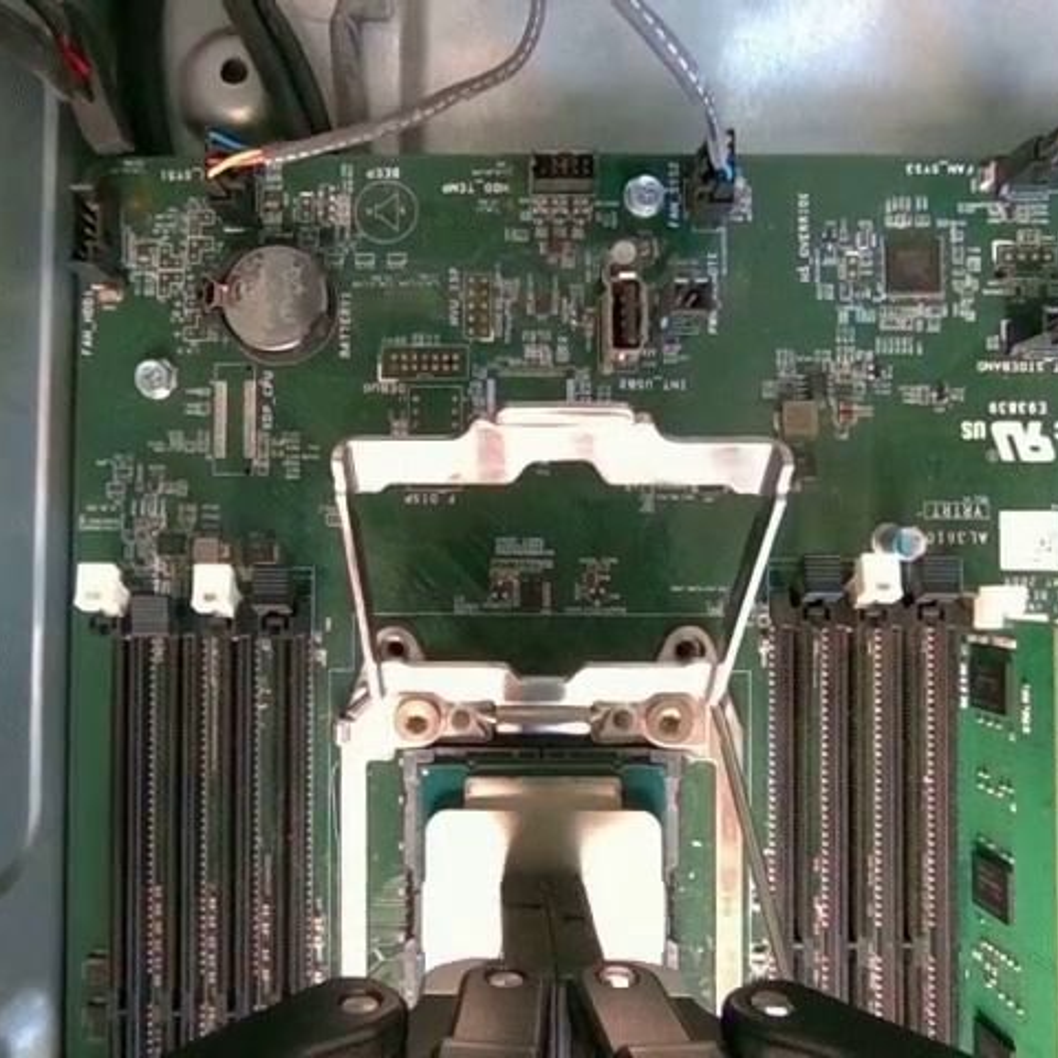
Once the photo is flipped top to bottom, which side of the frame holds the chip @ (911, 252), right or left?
right

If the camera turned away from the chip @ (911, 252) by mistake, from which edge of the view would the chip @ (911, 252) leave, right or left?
right

